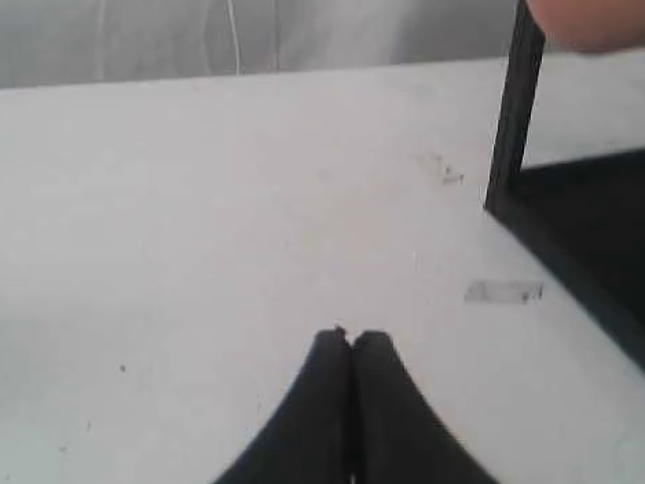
[INFO] lens-to-point at (468, 371) distance (cm): 35.8
[INFO] sensor-to-tape distance (cm): 41.5
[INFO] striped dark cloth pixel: not in view
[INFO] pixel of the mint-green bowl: not in view
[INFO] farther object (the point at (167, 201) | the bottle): not in view
